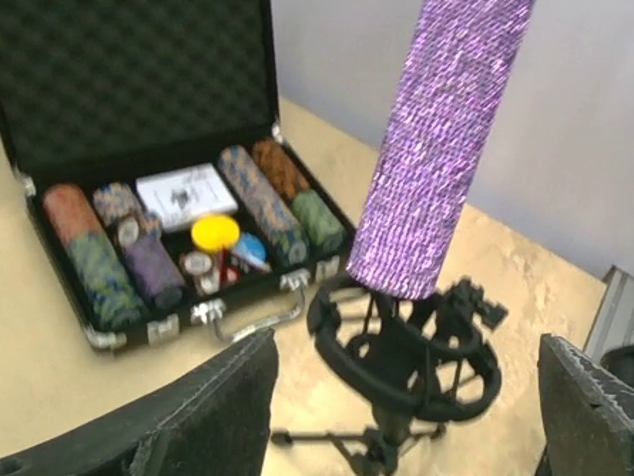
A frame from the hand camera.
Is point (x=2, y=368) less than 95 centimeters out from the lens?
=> yes
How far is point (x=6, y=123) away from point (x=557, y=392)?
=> about 66.9 centimeters
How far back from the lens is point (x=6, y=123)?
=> about 67.0 centimeters
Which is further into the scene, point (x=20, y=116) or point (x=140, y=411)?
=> point (x=20, y=116)
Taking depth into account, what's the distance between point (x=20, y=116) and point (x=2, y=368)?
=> about 24.9 centimeters
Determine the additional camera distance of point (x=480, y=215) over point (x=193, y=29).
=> about 10.9 centimeters
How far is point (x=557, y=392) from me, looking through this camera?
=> about 11.5 centimeters
